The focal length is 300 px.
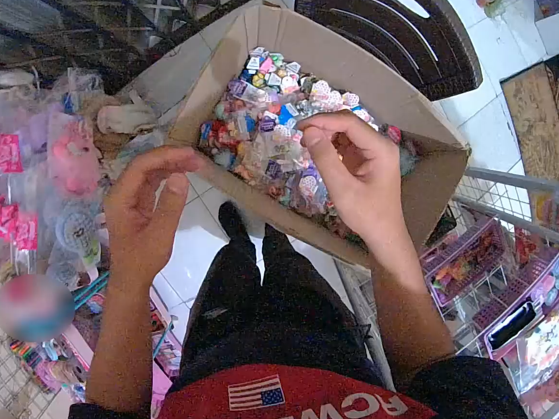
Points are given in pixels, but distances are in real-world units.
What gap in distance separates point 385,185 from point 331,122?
2.79 inches

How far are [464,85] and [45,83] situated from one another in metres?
0.853

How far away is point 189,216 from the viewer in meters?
1.296

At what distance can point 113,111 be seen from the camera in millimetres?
494

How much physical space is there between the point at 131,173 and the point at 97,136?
36.0cm

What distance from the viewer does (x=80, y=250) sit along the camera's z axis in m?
0.358

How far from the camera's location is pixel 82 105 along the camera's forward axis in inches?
19.86

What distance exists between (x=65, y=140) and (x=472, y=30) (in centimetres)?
179.4

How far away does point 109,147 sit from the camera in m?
0.514

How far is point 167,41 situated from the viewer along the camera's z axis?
42.72 inches

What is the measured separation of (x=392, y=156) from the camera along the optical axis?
236 mm

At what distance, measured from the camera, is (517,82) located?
1.120 metres

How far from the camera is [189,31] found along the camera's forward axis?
42.53 inches

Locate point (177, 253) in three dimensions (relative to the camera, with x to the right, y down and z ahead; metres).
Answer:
(-0.467, 0.210, 1.314)

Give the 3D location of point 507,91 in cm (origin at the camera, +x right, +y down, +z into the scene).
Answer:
(125.3, -59.2, 117.0)

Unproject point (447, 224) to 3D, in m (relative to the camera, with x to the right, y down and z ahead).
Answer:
(0.547, 0.062, 0.859)
